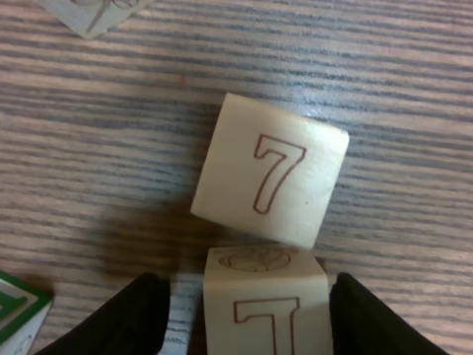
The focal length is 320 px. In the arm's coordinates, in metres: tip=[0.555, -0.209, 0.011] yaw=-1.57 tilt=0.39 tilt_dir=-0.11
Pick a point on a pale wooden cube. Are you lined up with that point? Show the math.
Pale wooden cube: pixel (267, 289)
Where the gripper would land: (235, 291)
Error right in the image ≈ 0.007 m
Error up in the image ≈ 0.008 m
Image right, in the arm's axes = (cos(yaw), sin(yaw)) = (cos(-1.57), sin(-1.57)) = (0.001, -1.000)
Image up, in the arm's axes = (-sin(yaw), cos(yaw)) = (1.000, 0.001)
Move = error right × image right + error up × image up = 0.007 × (0.001, -1.000) + 0.008 × (1.000, 0.001) = (0.008, -0.007) m
Target = tip + move = (0.555, -0.209) + (0.008, -0.007) = (0.563, -0.216) m
Length of the move = √(0.008² + (-0.007)²) = 0.011 m
Lined up (within 0.02 m)? 0.011 < 0.02, so yes
